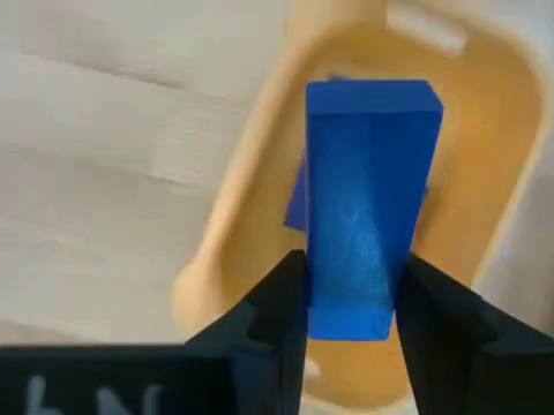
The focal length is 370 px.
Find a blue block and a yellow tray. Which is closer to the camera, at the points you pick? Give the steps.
Blue block: at (374, 119), depth ≈ 6.7 cm
Yellow tray: at (343, 42), depth ≈ 19.7 cm
Depths: 6.7 < 19.7
Closer: blue block
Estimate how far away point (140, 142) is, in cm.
20.1
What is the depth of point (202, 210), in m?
0.203
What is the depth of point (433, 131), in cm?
6.7
